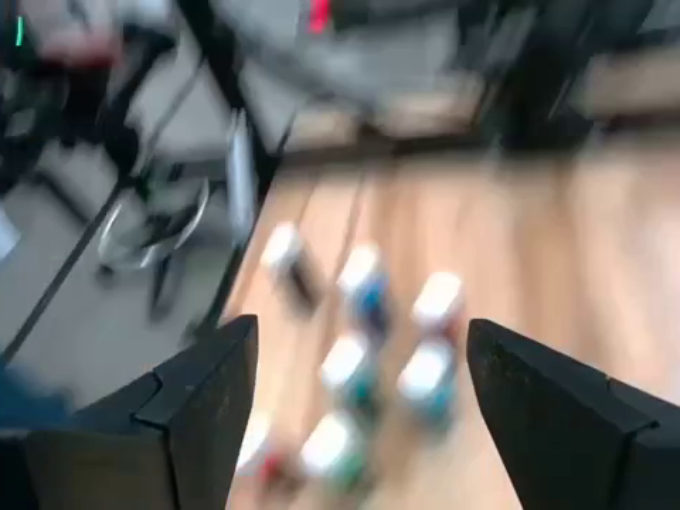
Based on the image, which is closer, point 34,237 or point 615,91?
point 615,91

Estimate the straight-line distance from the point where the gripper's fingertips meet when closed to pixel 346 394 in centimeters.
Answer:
26.5

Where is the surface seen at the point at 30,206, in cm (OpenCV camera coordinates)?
(-174.4, -27.5, 251.1)

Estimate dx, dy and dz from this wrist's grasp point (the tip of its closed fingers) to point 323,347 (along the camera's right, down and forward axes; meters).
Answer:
(-0.024, 0.077, 0.366)

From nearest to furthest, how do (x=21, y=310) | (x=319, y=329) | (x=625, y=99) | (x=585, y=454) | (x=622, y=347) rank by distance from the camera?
(x=585, y=454), (x=622, y=347), (x=319, y=329), (x=625, y=99), (x=21, y=310)

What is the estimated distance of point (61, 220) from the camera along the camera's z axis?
7.651 feet

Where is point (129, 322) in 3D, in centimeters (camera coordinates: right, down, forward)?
(-81.6, 26.0, 174.8)

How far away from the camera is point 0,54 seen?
557 millimetres

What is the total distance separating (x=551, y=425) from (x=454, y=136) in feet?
1.912

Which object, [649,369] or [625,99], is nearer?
[649,369]

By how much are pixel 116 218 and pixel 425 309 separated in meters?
1.976

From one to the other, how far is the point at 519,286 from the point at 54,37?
66.5 cm

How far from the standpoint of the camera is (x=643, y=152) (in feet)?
1.768

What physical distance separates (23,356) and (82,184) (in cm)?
110.3

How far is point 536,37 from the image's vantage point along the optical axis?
49.1 centimetres

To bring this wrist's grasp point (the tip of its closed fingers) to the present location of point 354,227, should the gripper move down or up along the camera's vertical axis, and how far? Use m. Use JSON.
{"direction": "up", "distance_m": 0.054}

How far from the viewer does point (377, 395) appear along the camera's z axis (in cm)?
39.3

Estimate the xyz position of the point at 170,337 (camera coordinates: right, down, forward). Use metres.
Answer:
(-0.616, 0.301, 1.646)

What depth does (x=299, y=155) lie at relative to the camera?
68.5 centimetres

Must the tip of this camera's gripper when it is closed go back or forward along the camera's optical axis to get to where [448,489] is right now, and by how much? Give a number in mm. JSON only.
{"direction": "forward", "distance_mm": 255}

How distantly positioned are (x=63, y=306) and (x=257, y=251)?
1.703 metres

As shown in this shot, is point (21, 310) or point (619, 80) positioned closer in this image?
point (619, 80)

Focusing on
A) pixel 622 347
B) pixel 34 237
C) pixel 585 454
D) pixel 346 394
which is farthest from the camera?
pixel 34 237

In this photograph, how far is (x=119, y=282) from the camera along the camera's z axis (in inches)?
75.14

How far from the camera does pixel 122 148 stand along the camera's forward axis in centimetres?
70.1

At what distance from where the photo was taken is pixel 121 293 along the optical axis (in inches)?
73.24

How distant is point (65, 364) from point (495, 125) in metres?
1.744
